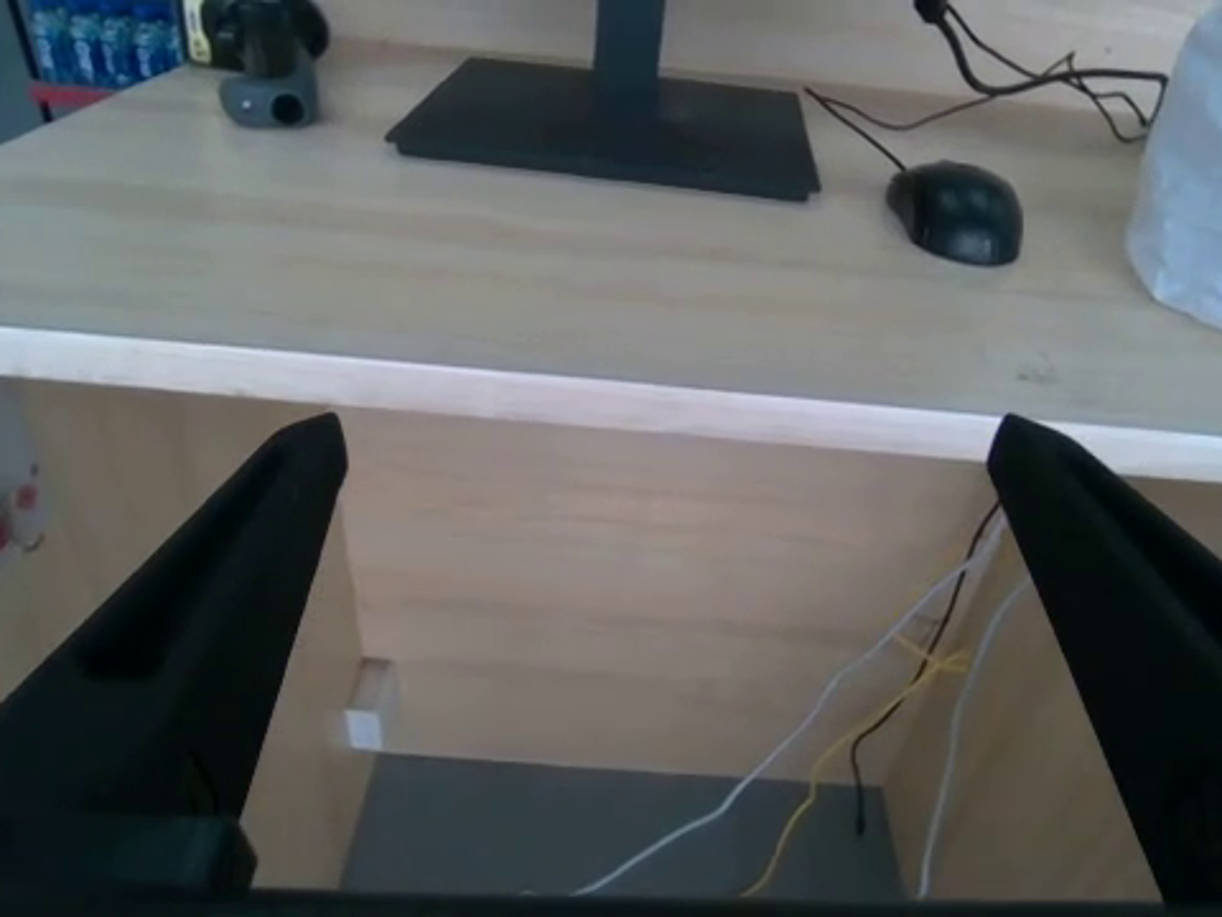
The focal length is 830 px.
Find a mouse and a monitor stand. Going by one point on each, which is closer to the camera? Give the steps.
Mouse: at (955, 205), depth ≈ 36.8 cm
Monitor stand: at (604, 123), depth ≈ 45.6 cm
Comparison: 36.8 < 45.6
Answer: mouse
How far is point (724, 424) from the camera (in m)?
0.272
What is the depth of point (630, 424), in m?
0.273
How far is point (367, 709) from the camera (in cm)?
99.3
